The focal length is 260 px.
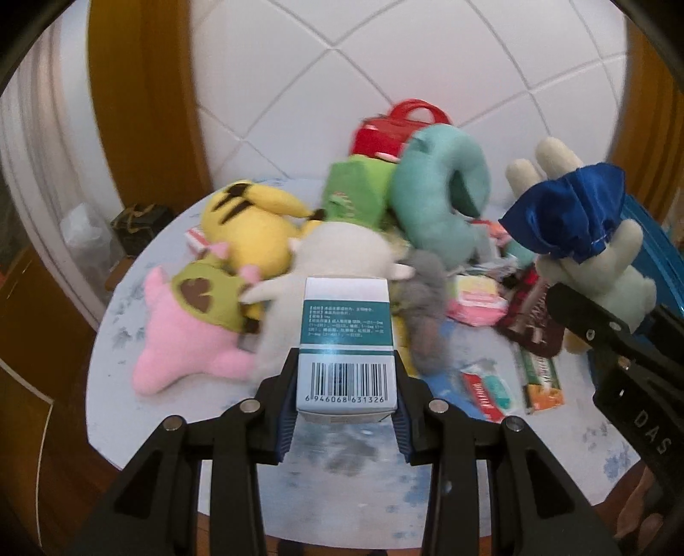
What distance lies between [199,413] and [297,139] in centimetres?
77.6

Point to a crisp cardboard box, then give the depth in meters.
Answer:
(347,342), 0.095 meters

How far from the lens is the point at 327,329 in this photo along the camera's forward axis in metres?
0.097

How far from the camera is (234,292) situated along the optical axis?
35.0cm

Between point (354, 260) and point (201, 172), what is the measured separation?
0.719m

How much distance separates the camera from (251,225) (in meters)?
0.422

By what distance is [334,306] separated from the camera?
10.3 cm

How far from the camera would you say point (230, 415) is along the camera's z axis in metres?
0.067

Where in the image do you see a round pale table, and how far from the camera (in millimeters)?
(141,411), 304 millimeters

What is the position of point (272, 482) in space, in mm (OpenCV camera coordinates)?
(-90, 252, 268)

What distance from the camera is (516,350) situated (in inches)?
15.53

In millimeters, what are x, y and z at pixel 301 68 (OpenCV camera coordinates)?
(-114, -630, 547)

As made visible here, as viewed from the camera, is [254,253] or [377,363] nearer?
[377,363]

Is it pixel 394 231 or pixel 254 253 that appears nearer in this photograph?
pixel 254 253

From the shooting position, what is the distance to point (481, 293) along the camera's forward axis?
1.456 ft

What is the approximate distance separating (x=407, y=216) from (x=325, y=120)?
50.7 cm

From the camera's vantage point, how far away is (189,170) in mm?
687

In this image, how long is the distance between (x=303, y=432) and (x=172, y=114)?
0.879 m

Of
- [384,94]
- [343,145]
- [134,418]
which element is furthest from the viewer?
[343,145]
